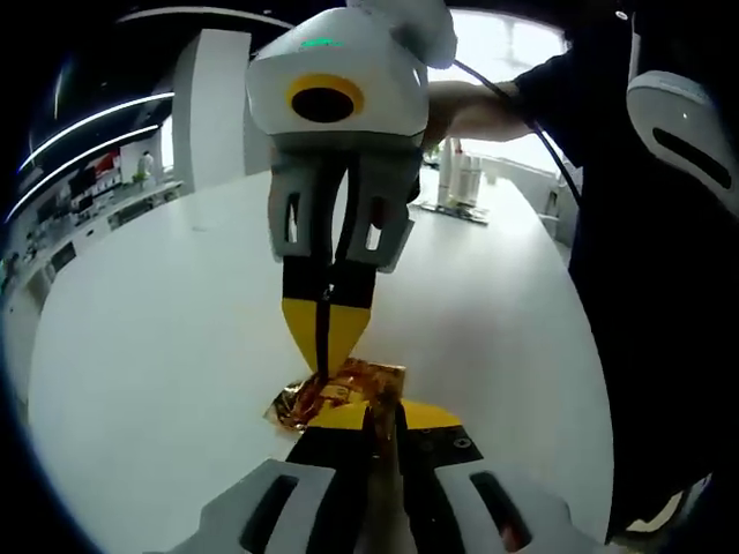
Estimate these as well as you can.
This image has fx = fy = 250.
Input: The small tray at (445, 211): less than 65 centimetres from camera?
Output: Yes
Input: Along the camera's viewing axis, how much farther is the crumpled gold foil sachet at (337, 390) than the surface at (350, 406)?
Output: That's about 2.6 centimetres.
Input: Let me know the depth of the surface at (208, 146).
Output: It's roughly 171.9 centimetres from the lens.
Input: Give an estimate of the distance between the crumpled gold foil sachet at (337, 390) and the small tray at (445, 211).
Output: About 39.7 centimetres, straight-line.
